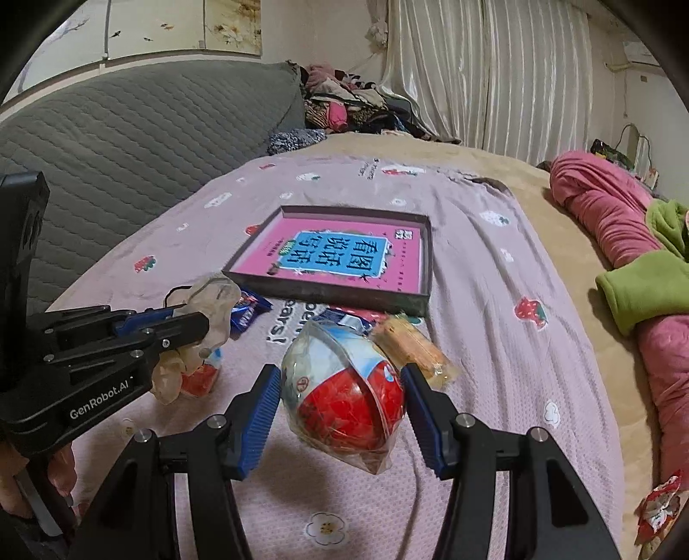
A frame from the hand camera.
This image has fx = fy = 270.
[request] In three-dimensional space, how far apart are pixel column 398, row 129 and pixel column 254, row 400, in inches? Return JSON.
[reply] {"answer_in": 84.3}
[request] the camera and pixel column 458, row 302 less than 30 in apart? Return JSON.
[reply] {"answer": true}
[request] Give me the difference in range between pixel column 311, row 88 and pixel column 254, row 400, the first being farther. I need it in inches. Return JSON.
[reply] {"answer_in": 54.6}
[request] How far from the camera would you say pixel column 262, row 165 is, in inches? Return JSON.
[reply] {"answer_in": 34.1}
